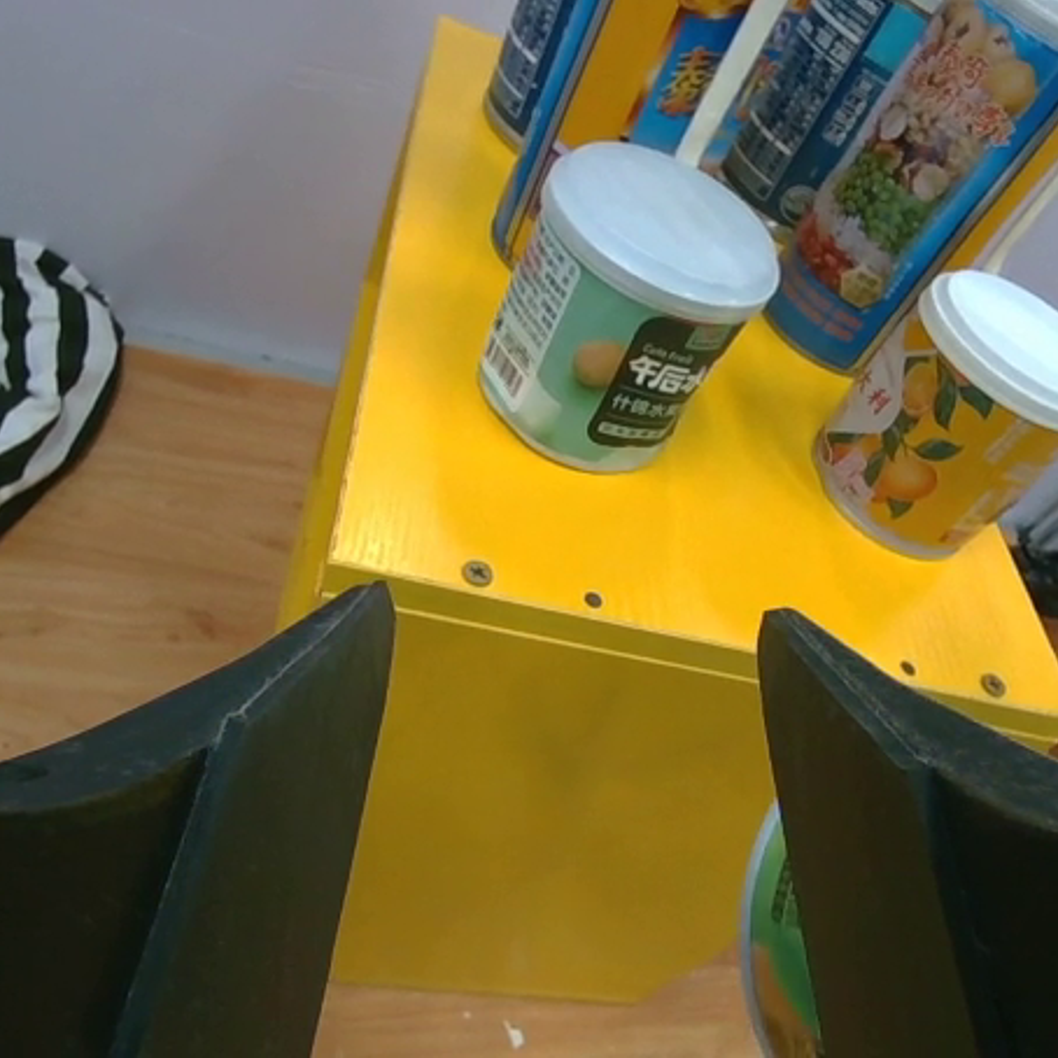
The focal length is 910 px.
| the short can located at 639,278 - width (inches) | 2.3 |
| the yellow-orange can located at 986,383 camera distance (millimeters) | 259 |
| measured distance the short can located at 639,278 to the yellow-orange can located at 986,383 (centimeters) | 11.1 |
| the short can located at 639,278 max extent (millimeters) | 91 |
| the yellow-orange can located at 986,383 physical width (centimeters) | 6.3 |
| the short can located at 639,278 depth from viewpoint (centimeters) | 22.0 |
